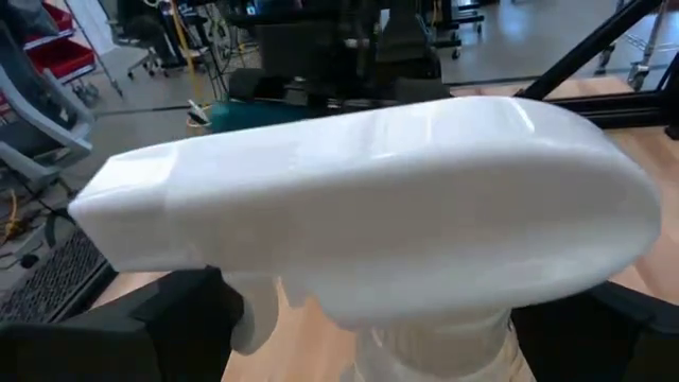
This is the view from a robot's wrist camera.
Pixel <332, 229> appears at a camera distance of 62 millimetres.
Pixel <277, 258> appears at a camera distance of 68 millimetres.
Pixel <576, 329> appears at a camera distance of 71 millimetres.
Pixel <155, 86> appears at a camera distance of 3954 millimetres.
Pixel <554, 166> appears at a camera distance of 53 millimetres.
